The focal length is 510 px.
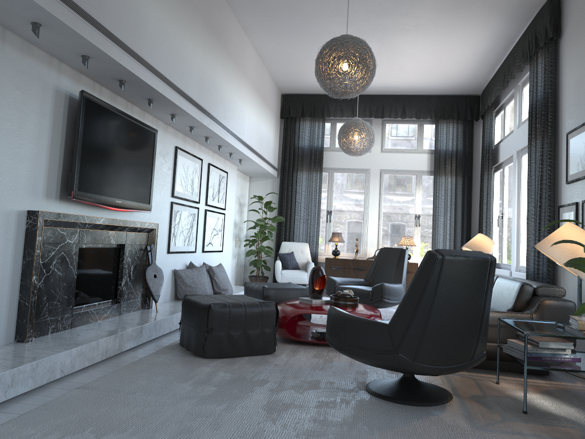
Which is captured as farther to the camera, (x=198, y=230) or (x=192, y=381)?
(x=198, y=230)

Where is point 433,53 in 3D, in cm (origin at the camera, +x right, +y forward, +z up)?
(180, 645, 185)

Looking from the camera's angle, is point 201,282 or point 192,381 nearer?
point 192,381

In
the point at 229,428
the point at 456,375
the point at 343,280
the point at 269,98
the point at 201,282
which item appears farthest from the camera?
the point at 269,98

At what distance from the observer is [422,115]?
811 centimetres

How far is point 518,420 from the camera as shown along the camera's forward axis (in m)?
2.48

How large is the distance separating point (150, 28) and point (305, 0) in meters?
2.13

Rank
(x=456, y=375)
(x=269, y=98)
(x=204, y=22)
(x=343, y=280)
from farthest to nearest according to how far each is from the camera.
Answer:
(x=269, y=98) > (x=343, y=280) > (x=204, y=22) > (x=456, y=375)

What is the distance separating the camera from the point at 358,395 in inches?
108

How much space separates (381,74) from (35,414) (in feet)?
20.7

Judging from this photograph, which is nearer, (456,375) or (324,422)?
(324,422)

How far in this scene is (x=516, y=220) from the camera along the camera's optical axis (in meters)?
6.18

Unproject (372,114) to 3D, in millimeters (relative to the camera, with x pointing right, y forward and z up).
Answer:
(1297, 8177, 1365)

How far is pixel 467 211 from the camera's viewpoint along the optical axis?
793 cm

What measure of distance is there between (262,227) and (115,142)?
405 cm

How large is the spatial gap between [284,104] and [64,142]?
5.49 m

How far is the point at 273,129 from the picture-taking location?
26.3ft

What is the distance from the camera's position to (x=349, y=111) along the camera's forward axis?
8270mm

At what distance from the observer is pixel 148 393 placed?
2591 mm

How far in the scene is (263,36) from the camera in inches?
244

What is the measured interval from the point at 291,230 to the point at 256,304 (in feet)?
15.5

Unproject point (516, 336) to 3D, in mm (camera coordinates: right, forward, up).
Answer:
(1294, 2921, -791)

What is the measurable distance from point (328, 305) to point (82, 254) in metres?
1.97
